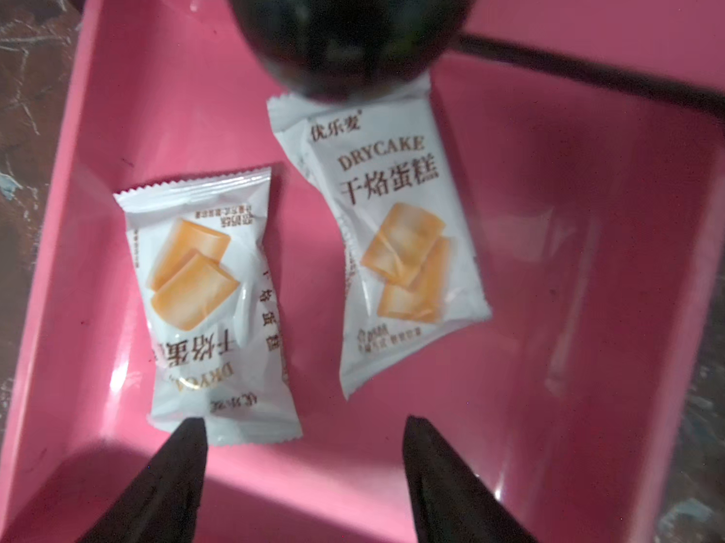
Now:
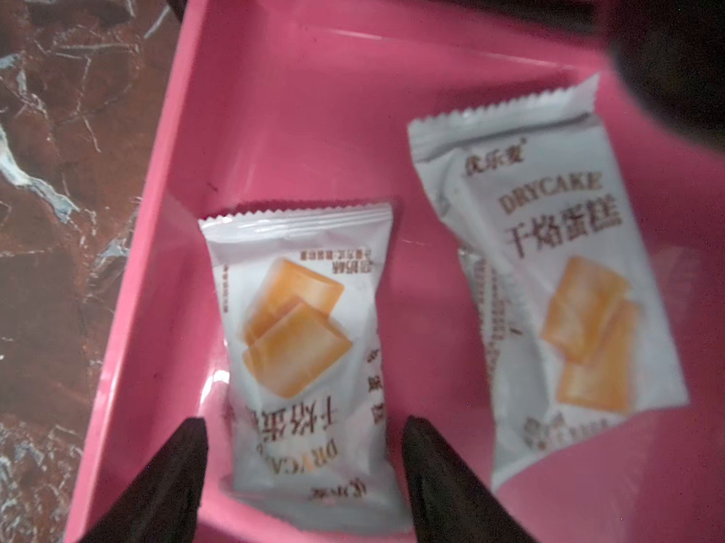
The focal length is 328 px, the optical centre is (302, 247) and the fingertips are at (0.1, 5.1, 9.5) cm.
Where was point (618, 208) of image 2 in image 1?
[436, 164]
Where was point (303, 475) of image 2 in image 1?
[202, 391]
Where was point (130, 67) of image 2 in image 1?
[64, 57]
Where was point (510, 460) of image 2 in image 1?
[357, 367]
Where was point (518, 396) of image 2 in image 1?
[354, 314]
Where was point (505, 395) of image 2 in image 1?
[350, 315]
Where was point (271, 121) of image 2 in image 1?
[177, 105]
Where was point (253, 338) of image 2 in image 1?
[159, 285]
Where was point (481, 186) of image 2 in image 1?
[325, 149]
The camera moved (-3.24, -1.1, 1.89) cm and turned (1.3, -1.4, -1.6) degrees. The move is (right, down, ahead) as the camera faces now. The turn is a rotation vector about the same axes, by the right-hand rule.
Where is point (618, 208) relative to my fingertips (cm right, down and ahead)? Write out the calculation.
Match in image 1: (436, 164)
Lens distortion: small
With the camera's turn undone = (436, 164) rotated by (-1.3, 1.4, 1.6) degrees = (447, 175)
Parallax in x = 447 - 618 = -171 px
Pixels from centre = 447 - 302 = 145 px
Depth = (focal length × move right - pixels from centre × move ahead) / parallax = (328 × (-3.24) - 145 × 1.89) / (-171) = (-1062.72 - 274.05) / (-171) = -1336.77 / (-171) = 7.8 cm
Right of the camera = (x - centre x) × depth / focal length = (618 - 302) × 7.8 / 328 = 7.5 cm
Down from the camera = (y - centre y) × depth / focal length = (208 - 247) × 7.8 / 328 = -0.9 cm
From the fingertips = (right, down, depth) - fingertips = (7.5, -0.9, 7.8) - (0.1, 5.1, 9.5) = (7.4, -6.0, -1.7) cm
If I closed now, would that point be between the fingertips? no
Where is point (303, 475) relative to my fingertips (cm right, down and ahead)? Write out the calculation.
Match in image 1: (202, 391)
Lens distortion: small
With the camera's turn undone = (202, 391) rotated by (-1.3, 1.4, 1.6) degrees = (206, 396)
Parallax in x = 206 - 303 = -97 px
Pixels from centre = 206 - 302 = -96 px
Depth = (focal length × move right - pixels from centre × move ahead) / parallax = (328 × (-3.24) - (-96) × 1.89) / (-97) = (-1062.72 - (-181.44)) / (-97) = -881.28 / (-97) = 9.1 cm
Right of the camera ≈ 0.0 cm
Down from the camera ≈ 5.9 cm
From the fingertips = (right, down, depth) - fingertips = (0.0, 5.9, 9.1) - (0.1, 5.1, 9.5) = (-0.1, 0.8, -0.4) cm
If I closed now, would that point be between the fingertips? yes
